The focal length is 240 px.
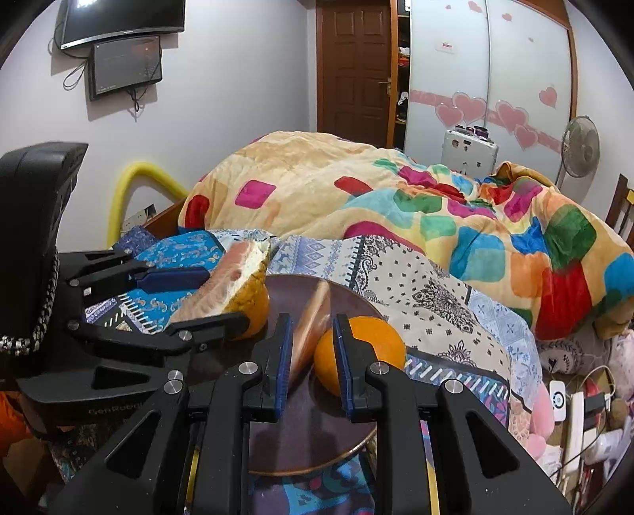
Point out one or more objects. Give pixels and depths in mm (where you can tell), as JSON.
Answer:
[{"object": "thin pomelo slice", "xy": [311, 329], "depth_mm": 178}, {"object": "orange", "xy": [373, 341]}, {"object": "plate", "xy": [309, 436], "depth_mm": 136}, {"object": "yellow rail", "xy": [119, 190], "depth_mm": 897}]

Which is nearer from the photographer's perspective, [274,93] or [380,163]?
[380,163]

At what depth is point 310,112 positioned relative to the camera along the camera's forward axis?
2.382 m

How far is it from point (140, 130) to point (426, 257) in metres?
1.366

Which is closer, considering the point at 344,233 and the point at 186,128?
the point at 344,233

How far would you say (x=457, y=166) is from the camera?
1.258 m

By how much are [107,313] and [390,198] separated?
0.541 m

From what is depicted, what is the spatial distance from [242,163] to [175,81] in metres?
0.970

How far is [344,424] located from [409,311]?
14.9cm

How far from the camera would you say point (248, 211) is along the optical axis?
1.736 feet

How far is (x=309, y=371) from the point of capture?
182 millimetres

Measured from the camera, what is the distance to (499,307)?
0.321 meters

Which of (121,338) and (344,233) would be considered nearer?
(121,338)

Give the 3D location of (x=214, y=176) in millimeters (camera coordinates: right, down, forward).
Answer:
(-281, -256, 654)

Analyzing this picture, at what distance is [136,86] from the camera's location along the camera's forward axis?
2.368ft

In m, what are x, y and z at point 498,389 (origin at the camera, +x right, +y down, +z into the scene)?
(0.169, 0.114, 0.149)

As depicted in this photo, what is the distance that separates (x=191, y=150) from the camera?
1.272 m

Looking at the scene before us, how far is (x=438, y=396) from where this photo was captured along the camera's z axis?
6.3 centimetres
